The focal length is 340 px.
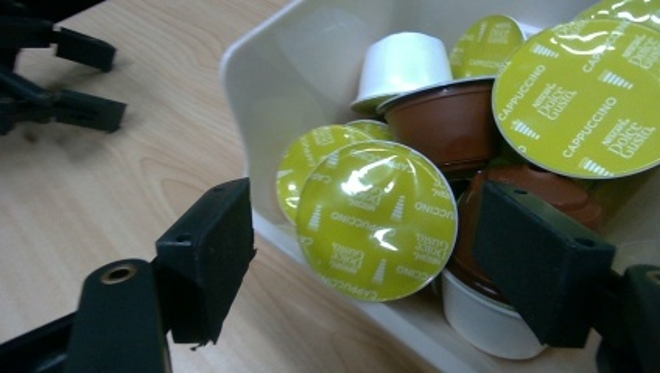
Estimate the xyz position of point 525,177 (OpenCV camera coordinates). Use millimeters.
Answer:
(63, -3, 107)

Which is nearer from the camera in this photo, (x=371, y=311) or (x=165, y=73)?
(x=371, y=311)

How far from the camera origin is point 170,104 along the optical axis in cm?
26.7

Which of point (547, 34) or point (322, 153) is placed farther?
point (322, 153)

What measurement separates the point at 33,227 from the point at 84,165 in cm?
5.0

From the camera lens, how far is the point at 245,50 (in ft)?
0.38

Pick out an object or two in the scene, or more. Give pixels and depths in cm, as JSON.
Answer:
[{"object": "white tray", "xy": [268, 100], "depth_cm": 13.4}, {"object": "green-lidded capsule", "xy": [377, 218], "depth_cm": 11.0}]

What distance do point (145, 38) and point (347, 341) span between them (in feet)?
1.09

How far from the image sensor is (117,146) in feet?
0.81

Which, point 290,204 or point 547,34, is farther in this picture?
point 290,204

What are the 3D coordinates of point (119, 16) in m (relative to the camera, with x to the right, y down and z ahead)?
(-0.221, -0.181, 0.354)

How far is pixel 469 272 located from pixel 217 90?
23.7 centimetres

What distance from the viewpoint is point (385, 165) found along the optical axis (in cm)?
11.1

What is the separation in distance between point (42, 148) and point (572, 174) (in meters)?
0.32

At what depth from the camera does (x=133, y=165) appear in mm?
234

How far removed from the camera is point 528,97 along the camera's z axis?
0.11m

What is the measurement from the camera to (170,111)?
26.3 cm

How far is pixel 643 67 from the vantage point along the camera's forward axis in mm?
99
